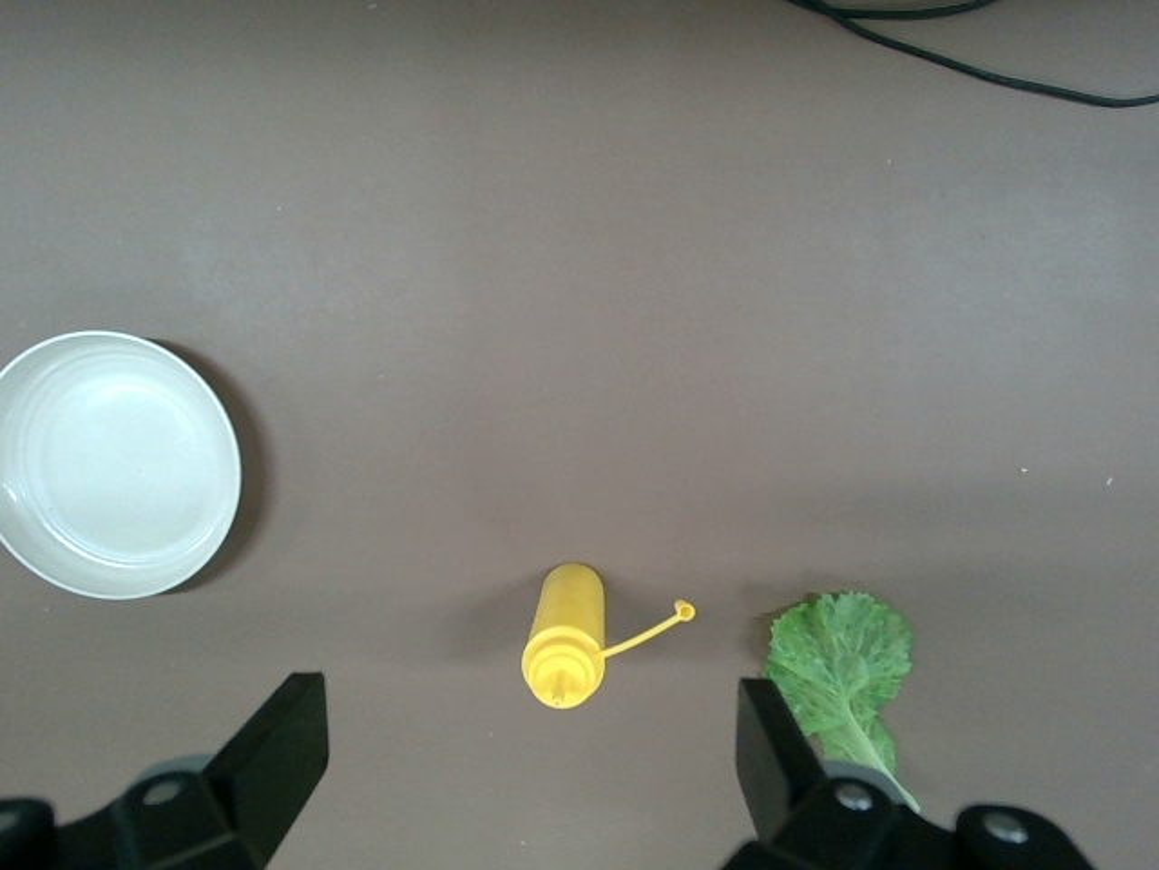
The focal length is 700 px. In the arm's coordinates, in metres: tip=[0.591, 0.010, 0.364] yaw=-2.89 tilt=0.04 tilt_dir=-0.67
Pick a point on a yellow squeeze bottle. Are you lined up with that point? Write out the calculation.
Yellow squeeze bottle: at (565, 653)
Going straight down, the gripper lands at: (577, 477)
Offset right in the image ≈ -0.004 m
Offset up in the image ≈ -0.079 m
Image right, in the arm's axes = (cos(yaw), sin(yaw)) = (cos(-2.89), sin(-2.89)) = (-0.969, -0.249)
Image up, in the arm's axes = (-sin(yaw), cos(yaw)) = (0.249, -0.969)
Move = offset right × image right + offset up × image up = -0.004 × (-0.969, -0.249) + (-0.079) × (0.249, -0.969) = (-0.016, 0.078) m
New position = tip + move = (0.591, 0.010) + (-0.016, 0.078) = (0.575, 0.088) m
Distance to move = √((-0.016)² + 0.078²) = 0.080 m
Lined up (within 0.02 m)? 0.080 ≥ 0.02, so no
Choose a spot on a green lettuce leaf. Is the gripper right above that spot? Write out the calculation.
Green lettuce leaf: at (839, 651)
Going straight down, the gripper lands at: (577, 477)
Offset right in the image ≈ 0.195 m
Offset up in the image ≈ -0.131 m
Image right, in the arm's axes = (cos(yaw), sin(yaw)) = (cos(-2.89), sin(-2.89)) = (-0.969, -0.249)
Image up, in the arm's axes = (-sin(yaw), cos(yaw)) = (0.249, -0.969)
Move = offset right × image right + offset up × image up = 0.195 × (-0.969, -0.249) + (-0.131) × (0.249, -0.969) = (-0.222, 0.078) m
New position = tip + move = (0.591, 0.010) + (-0.222, 0.078) = (0.369, 0.088) m
Distance to move = √((-0.222)² + 0.078²) = 0.235 m
Lined up (within 0.02 m)? 0.235 ≥ 0.02, so no
